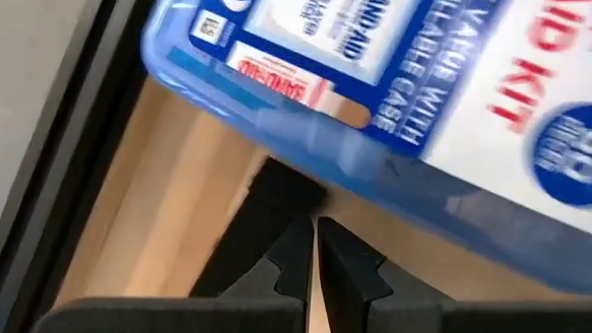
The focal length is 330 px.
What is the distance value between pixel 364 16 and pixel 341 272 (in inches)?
2.42

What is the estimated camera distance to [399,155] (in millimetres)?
79

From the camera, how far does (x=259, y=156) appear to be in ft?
0.39

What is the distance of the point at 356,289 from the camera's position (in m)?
0.07

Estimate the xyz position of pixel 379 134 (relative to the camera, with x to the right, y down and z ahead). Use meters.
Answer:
(0.020, -0.008, 0.080)

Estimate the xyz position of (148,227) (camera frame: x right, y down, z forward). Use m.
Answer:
(-0.057, 0.024, 0.126)

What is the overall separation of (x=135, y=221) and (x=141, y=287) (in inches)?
1.03

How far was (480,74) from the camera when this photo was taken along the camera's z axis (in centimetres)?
7.6

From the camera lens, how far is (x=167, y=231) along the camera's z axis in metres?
0.12

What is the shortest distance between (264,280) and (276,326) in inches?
1.11

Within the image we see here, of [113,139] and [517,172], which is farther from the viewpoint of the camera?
[113,139]

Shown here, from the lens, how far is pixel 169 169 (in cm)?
12.5

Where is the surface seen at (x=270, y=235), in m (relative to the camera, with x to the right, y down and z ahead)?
(-0.009, 0.025, 0.118)

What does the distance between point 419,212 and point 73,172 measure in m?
0.12

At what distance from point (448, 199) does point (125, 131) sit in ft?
0.38

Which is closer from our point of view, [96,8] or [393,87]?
[393,87]

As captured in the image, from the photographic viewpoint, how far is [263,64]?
8.6 centimetres

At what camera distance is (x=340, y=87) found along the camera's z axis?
3.22 inches

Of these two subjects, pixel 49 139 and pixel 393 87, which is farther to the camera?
pixel 49 139

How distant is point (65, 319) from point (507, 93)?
0.293ft

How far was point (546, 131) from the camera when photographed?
2.89 inches
